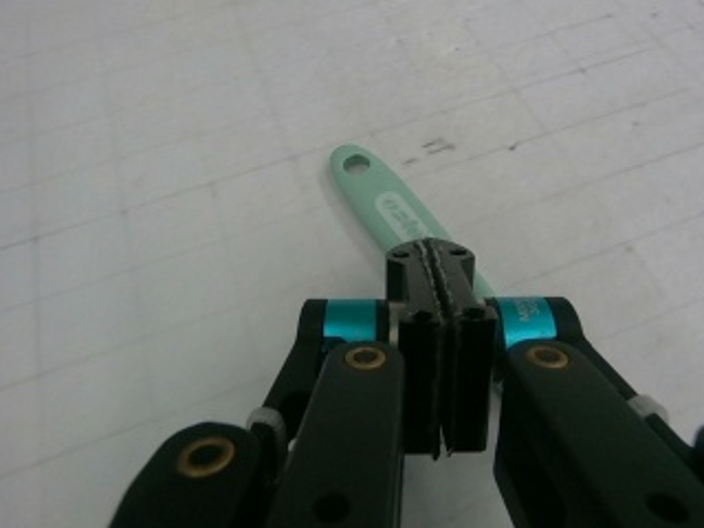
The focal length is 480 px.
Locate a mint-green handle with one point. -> (388, 199)
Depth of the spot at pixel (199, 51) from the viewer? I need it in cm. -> 16
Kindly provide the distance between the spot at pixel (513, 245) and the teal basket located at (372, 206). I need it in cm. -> can't see any teal basket
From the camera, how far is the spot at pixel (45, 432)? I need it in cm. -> 11
